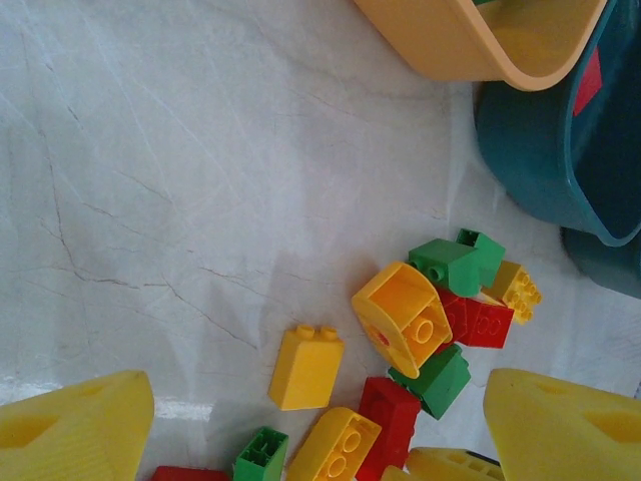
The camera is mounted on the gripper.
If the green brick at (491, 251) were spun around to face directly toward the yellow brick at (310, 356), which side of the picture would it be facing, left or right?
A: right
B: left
B
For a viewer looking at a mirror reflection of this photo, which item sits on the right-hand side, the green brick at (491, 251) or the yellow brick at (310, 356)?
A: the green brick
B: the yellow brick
B
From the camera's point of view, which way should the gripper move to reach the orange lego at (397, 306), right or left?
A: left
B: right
B
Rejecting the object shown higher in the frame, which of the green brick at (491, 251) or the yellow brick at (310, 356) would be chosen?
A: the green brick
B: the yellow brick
B
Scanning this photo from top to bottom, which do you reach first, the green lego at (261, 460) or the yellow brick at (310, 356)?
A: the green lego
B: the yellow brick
B
